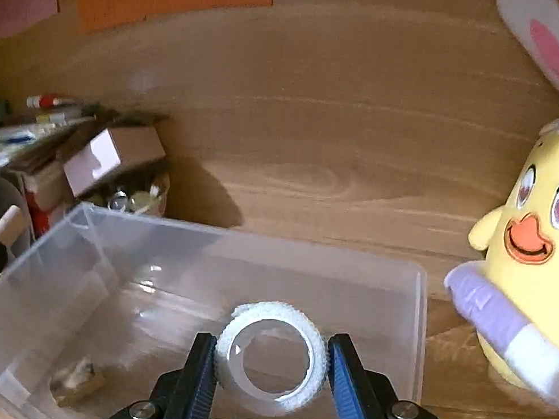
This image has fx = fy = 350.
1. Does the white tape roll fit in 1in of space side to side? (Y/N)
N
